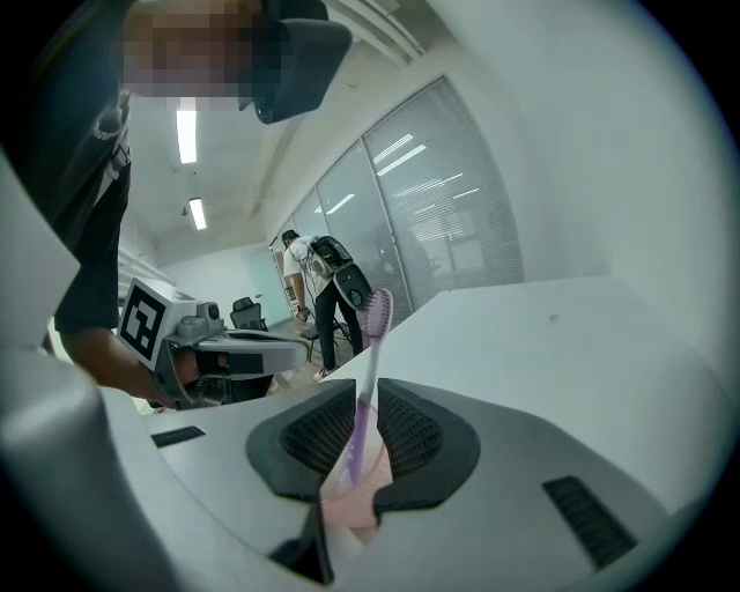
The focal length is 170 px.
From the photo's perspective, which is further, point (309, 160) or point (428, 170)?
point (309, 160)

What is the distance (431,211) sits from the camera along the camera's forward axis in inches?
56.09

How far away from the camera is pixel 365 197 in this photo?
6.076 feet

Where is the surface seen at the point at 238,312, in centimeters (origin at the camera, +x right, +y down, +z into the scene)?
(-201.5, 30.8, 237.6)

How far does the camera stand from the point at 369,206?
1865 millimetres

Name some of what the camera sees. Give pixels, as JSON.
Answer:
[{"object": "purple toothbrush", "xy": [374, 348]}, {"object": "white table", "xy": [555, 335]}, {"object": "pink cup", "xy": [353, 503]}]

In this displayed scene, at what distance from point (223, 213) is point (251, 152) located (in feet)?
7.390

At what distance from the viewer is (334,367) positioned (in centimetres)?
179.3

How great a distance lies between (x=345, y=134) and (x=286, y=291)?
4.217 m

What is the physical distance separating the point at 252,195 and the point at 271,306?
9.631 ft

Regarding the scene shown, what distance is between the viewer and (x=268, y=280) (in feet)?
15.029

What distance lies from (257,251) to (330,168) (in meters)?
3.565

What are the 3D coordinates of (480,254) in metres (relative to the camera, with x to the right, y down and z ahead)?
(0.929, -0.314, 1.271)

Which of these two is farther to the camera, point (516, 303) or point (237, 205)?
point (237, 205)

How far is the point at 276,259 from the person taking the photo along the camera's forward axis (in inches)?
182.53

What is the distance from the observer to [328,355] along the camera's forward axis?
1750mm

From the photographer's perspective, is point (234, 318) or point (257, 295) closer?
point (234, 318)

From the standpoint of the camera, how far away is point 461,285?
1466 mm
